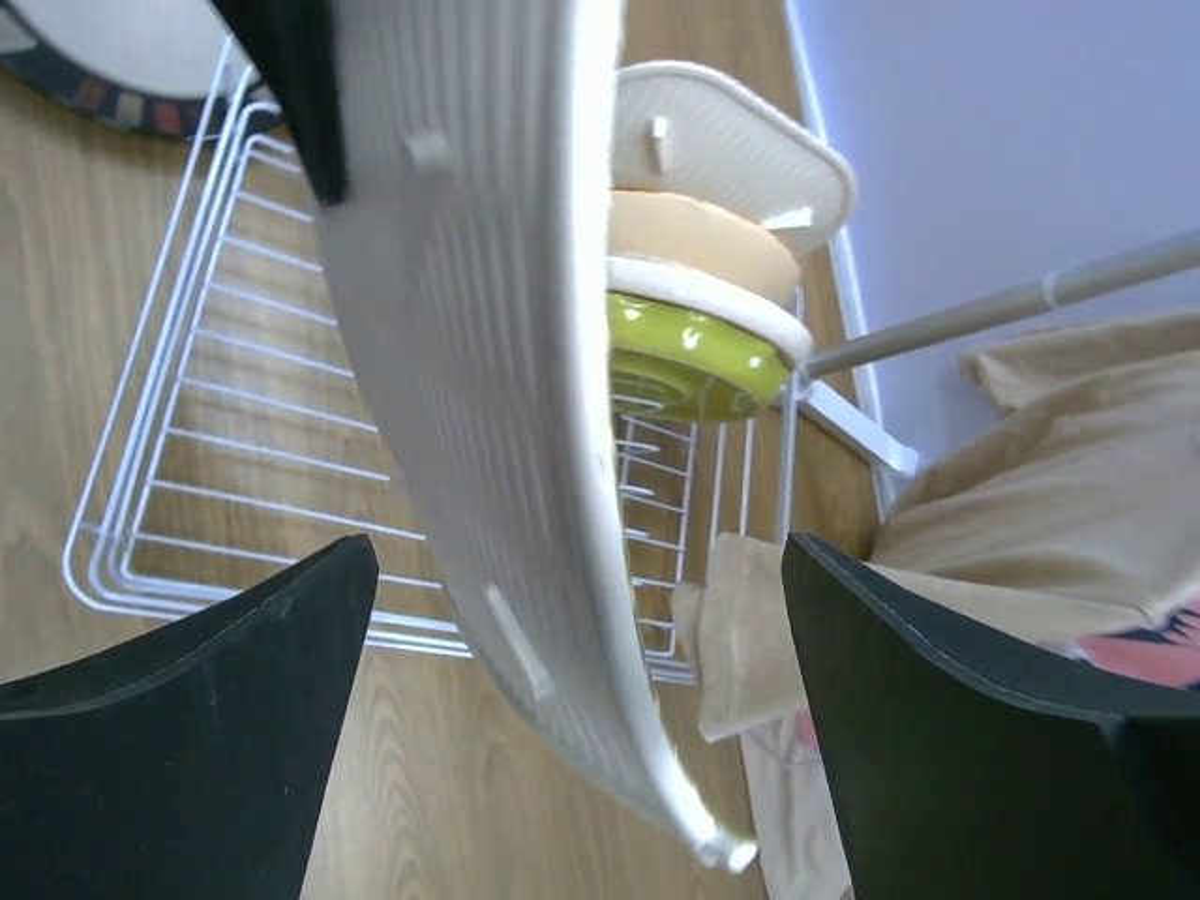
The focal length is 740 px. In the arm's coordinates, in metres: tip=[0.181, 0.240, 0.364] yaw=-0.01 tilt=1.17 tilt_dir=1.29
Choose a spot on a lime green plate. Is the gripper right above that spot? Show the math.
Lime green plate: pixel (689, 366)
Going straight down, the gripper lands at: (536, 557)
Error right in the picture ~ 0.172 m
Error up in the picture ~ 0.121 m
Picture right, in the arm's axes = (cos(yaw), sin(yaw)) = (cos(-0.01), sin(-0.01)) = (1.000, -0.010)
Picture up, in the arm's axes = (-sin(yaw), cos(yaw)) = (0.010, 1.000)
Move = error right * picture right + error up * picture up = 0.172 * (1.000, -0.010) + 0.121 * (0.010, 1.000) = (0.173, 0.119) m
Target = tip + move = (0.181, 0.240) + (0.173, 0.119) = (0.354, 0.359) m
Distance to move = sqrt(0.173**2 + 0.119**2) = 0.210 m
Lined up (within 0.02 m)? 0.210 >= 0.02, so no
